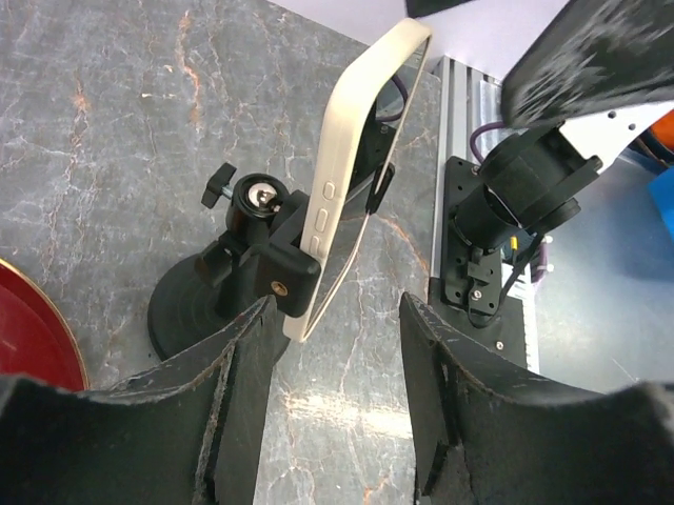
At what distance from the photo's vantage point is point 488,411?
61 millimetres

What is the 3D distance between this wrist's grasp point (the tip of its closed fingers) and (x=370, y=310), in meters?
0.238

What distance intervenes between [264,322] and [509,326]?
1.193ft

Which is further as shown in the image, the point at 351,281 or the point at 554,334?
the point at 554,334

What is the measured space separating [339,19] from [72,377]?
0.528 m

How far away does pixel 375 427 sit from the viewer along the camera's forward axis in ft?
1.105

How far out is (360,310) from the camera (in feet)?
1.248

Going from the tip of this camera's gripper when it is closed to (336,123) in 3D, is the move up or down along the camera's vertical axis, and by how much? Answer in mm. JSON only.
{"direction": "up", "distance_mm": 56}

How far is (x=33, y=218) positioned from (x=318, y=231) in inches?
11.39

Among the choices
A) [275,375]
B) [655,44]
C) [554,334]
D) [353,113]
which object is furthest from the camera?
[554,334]

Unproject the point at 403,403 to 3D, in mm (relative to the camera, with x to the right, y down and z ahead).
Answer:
(52, 129, 354)

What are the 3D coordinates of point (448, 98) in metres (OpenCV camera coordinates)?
(0.147, -0.219, 0.577)

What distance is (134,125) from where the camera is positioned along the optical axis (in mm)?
385

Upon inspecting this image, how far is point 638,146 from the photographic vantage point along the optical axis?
0.672m

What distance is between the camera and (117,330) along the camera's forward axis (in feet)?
0.995

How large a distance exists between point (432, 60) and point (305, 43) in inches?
8.30

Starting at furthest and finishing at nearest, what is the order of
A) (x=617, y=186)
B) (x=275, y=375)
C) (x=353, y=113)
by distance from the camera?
(x=617, y=186)
(x=275, y=375)
(x=353, y=113)

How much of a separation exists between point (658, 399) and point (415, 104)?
21.96 inches

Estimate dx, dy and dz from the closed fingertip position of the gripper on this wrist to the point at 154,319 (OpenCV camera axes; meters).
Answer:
(-0.137, 0.029, 0.153)

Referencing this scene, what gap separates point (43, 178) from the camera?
1.098ft

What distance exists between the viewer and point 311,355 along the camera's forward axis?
0.346m

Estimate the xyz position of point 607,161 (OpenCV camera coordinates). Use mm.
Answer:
(212, -75, 329)

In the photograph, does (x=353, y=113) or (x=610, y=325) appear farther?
(x=610, y=325)

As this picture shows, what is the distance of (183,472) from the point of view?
64mm

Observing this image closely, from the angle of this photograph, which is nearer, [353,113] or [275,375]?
[353,113]

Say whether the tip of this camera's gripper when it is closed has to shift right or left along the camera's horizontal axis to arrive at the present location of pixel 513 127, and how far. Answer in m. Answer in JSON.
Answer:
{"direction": "right", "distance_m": 0.043}

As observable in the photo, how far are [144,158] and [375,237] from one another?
230mm
